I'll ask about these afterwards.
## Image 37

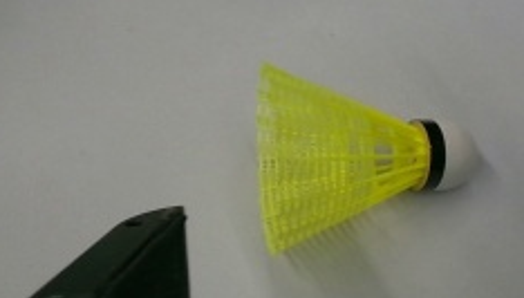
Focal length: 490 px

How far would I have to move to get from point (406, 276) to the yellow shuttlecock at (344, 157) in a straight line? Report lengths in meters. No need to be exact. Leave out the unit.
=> 0.05
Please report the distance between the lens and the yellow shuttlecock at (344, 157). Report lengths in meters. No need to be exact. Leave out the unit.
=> 0.16
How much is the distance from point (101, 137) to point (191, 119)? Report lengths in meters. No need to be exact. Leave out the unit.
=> 0.04
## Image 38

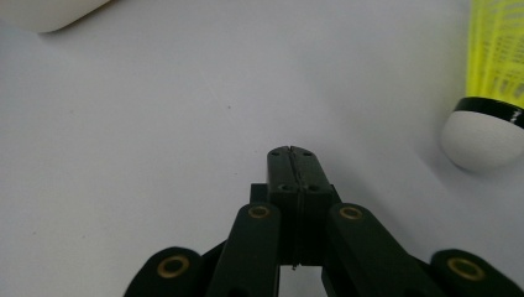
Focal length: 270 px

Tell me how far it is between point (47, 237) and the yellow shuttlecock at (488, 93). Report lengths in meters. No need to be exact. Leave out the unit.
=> 0.22
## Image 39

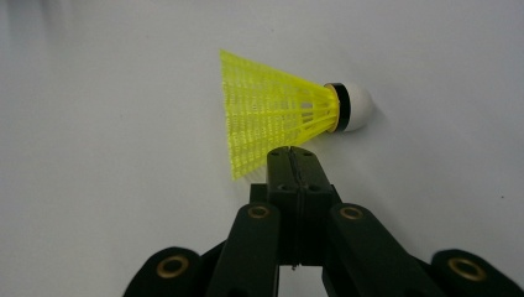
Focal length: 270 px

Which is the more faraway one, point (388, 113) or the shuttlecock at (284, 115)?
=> point (388, 113)
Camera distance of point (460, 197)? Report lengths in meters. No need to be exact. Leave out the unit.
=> 0.13
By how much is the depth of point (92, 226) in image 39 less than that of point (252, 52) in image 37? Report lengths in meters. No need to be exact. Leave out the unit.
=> 0.08
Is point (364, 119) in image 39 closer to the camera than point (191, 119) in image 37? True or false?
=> true
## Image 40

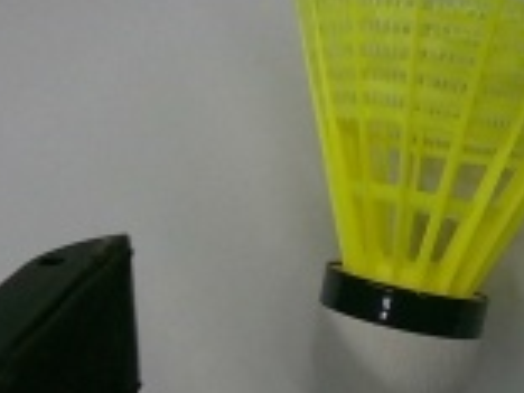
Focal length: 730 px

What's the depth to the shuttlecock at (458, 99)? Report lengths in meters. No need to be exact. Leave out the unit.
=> 0.10
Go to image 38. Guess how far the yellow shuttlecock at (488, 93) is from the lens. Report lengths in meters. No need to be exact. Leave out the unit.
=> 0.10
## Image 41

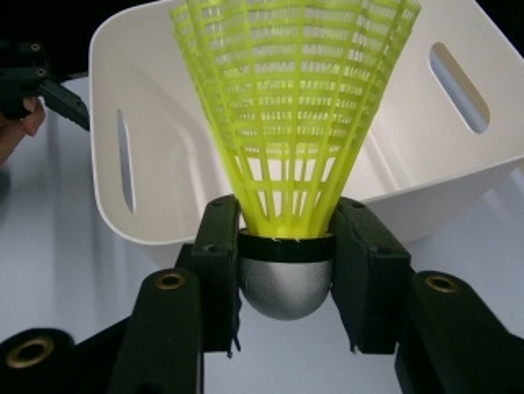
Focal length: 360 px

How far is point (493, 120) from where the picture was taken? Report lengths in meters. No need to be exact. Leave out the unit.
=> 0.25
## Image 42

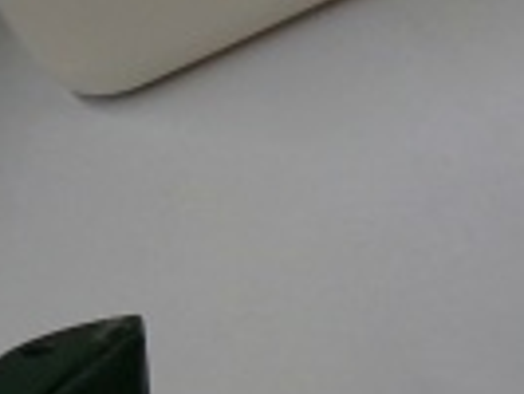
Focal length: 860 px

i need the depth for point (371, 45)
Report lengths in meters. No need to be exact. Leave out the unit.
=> 0.37
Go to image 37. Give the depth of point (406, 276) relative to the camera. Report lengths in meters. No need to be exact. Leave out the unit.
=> 0.17
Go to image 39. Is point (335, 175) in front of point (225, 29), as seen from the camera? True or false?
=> true
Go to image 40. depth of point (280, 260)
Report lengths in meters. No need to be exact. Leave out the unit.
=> 0.14
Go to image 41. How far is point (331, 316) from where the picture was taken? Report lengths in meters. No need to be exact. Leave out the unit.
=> 0.29
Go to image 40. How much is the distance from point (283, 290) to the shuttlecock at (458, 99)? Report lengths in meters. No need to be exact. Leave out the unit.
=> 0.05
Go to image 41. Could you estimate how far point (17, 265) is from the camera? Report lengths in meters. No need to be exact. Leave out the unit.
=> 0.31
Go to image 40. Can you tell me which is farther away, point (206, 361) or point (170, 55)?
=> point (170, 55)
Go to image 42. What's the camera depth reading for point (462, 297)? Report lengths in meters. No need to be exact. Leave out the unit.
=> 0.25
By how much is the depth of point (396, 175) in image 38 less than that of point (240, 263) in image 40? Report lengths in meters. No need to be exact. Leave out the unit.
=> 0.02
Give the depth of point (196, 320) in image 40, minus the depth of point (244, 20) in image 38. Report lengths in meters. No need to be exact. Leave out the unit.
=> -0.03
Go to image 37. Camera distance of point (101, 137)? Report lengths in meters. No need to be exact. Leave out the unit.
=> 0.23
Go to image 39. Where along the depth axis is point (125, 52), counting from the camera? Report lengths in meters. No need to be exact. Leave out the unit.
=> 0.22
